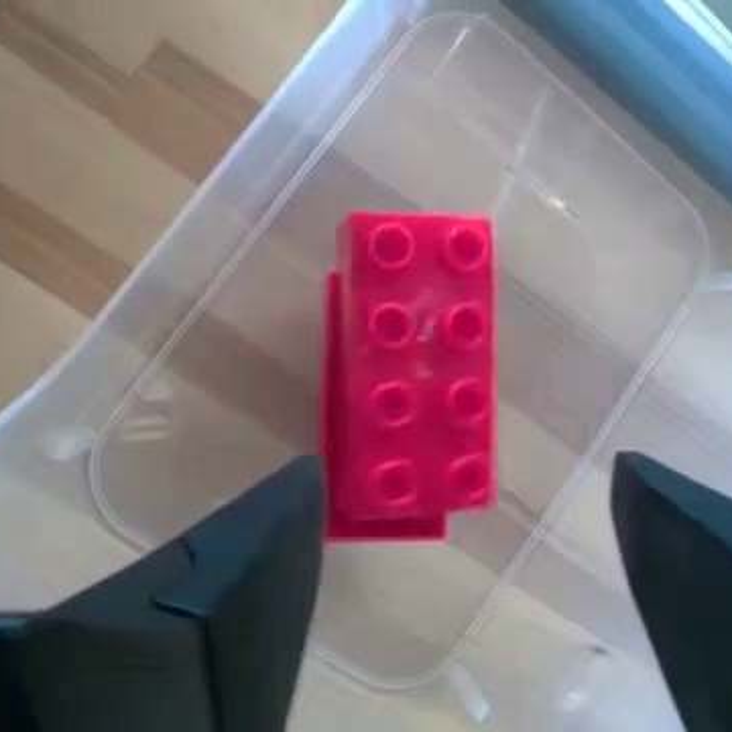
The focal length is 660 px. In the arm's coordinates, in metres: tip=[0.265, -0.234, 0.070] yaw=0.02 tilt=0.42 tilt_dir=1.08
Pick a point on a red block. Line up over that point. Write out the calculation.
Red block: at (405, 377)
Going straight down, the gripper lands at: (450, 466)
Offset right in the image ≈ -0.009 m
Offset up in the image ≈ 0.017 m
Image right, in the arm's axes = (cos(yaw), sin(yaw)) = (cos(0.02), sin(0.02)) = (1.000, 0.020)
Image up, in the arm's axes = (-sin(yaw), cos(yaw)) = (-0.020, 1.000)
Move = offset right · image right + offset up · image up = -0.009 · (1.000, 0.020) + 0.017 · (-0.020, 1.000) = (-0.009, 0.017) m
Target = tip + move = (0.265, -0.234) + (-0.009, 0.017) = (0.256, -0.217) m
Length of the move = √((-0.009)² + 0.017²) = 0.019 m
Lined up before moving (within 0.02 m)? 0.019 < 0.02, so yes
